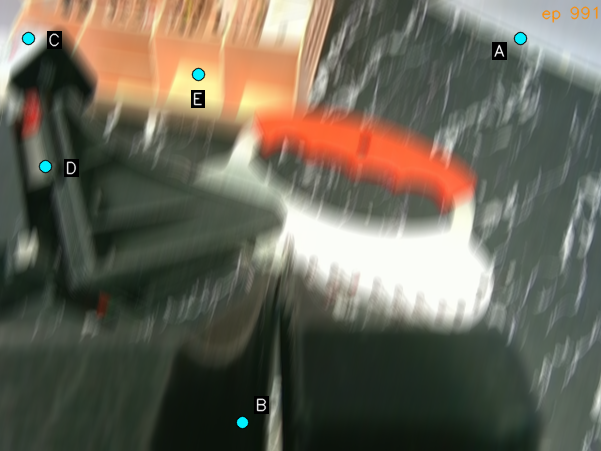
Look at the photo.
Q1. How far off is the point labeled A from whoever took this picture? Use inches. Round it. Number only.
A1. 18

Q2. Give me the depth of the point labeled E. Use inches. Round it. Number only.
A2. 17

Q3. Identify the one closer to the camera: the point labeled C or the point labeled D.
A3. point labeled D

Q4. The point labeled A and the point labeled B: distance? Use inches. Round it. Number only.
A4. 22

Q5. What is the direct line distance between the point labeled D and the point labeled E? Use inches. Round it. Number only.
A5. 13

